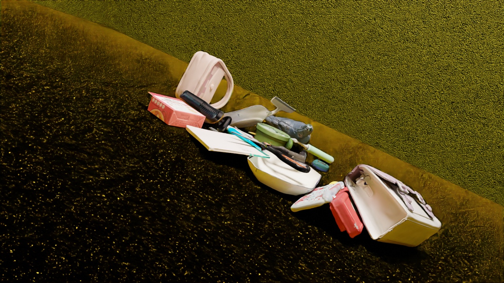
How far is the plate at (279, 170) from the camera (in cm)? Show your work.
Edges: (247, 158), (316, 185)
Physical span across the view ≈ 17.6 cm
Span in the image = √((316 - 247)² + (185 - 158)²) = 74 px
Focal length ≈ 360 px
Depth = focal length · physical span / span in the image = 360 · 17.6 / 74 = 85.6 cm
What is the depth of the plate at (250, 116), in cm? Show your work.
Edges: (230, 123), (271, 113)
Physical span across the view ≈ 13.8 cm
Span in the image = √((271 - 230)² + (123 - 113)²) = 42 px
Depth = focal length · physical span / span in the image = 360 · 13.8 / 42 = 118.3 cm
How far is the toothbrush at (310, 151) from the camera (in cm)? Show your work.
Edges: (291, 138), (333, 161)
Physical span across the view ≈ 17.0 cm
Span in the image = √((333 - 291)² + (161 - 138)²) = 48 px
Depth = focal length · physical span / span in the image = 360 · 17.0 / 48 = 127.5 cm
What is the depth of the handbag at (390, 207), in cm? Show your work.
Edges: (344, 177), (428, 238)
Physical span across the view ≈ 20.9 cm
Span in the image = √((428 - 344)² + (238 - 177)²) = 104 px
Depth = focal length · physical span / span in the image = 360 · 20.9 / 104 = 72.3 cm
